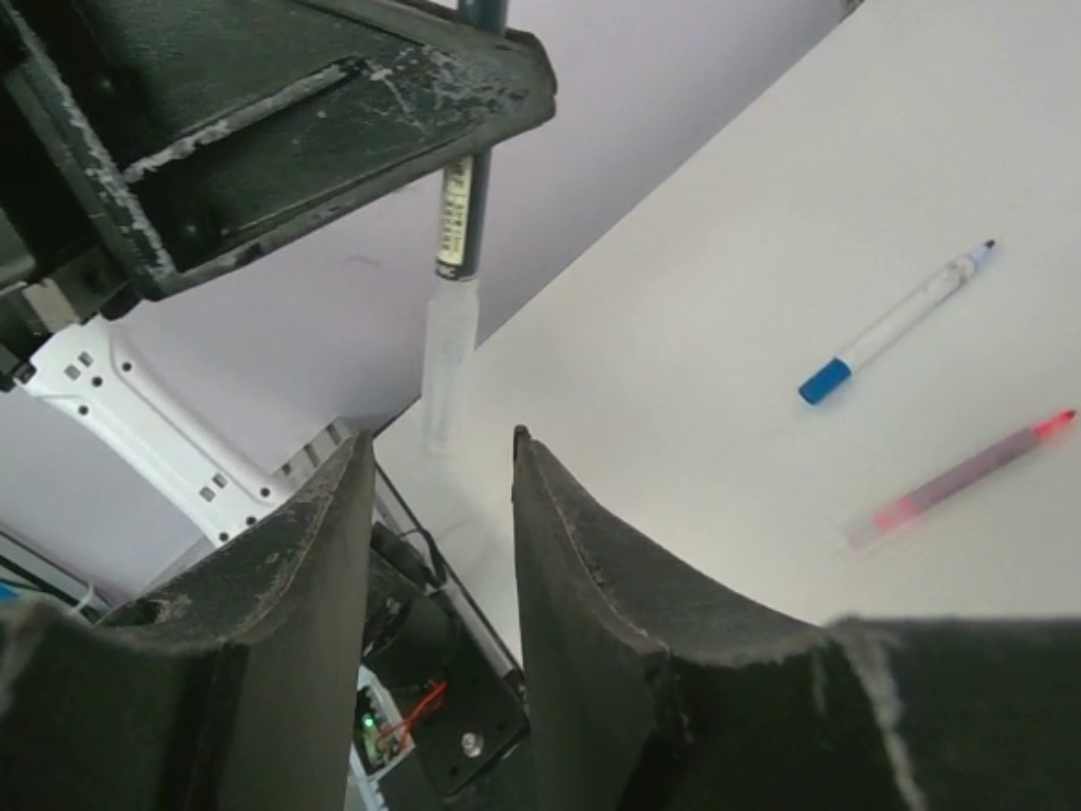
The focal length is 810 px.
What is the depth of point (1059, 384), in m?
0.457
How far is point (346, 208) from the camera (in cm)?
15.8
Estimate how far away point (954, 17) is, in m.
0.724
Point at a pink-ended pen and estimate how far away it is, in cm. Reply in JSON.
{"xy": [1024, 441], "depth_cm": 44.3}
